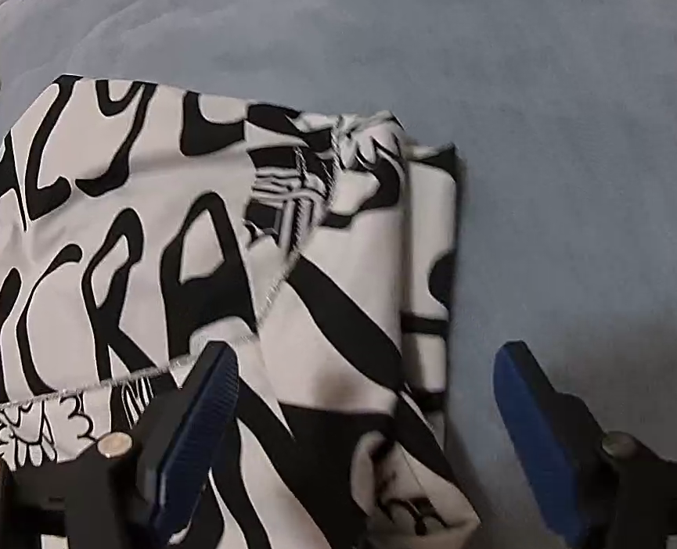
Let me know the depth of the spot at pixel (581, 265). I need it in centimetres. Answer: Roughly 18.4 centimetres from the viewpoint.
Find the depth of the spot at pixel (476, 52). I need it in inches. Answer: Estimated at 9.4 inches.
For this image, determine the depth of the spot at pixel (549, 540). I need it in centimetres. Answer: Depth: 15.1 centimetres.
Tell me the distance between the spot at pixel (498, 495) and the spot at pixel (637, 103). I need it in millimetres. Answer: About 196 millimetres.
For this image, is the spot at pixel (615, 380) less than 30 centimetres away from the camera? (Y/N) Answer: Y
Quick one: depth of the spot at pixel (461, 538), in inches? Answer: Estimated at 5.9 inches.
